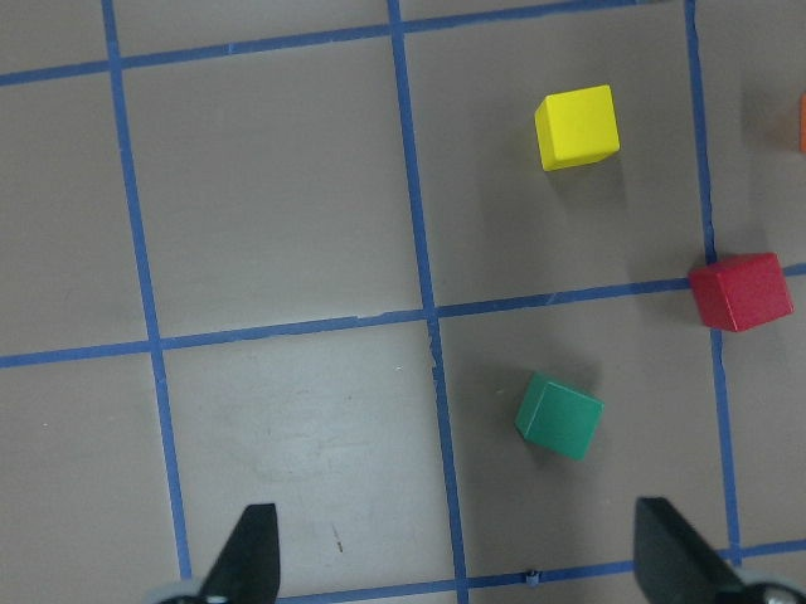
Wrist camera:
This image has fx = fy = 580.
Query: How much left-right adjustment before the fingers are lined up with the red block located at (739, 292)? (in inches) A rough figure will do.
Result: right by 9 inches
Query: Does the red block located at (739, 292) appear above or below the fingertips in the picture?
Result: above
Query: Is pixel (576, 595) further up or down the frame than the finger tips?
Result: down
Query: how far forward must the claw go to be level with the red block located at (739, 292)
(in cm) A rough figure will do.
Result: 29 centimeters
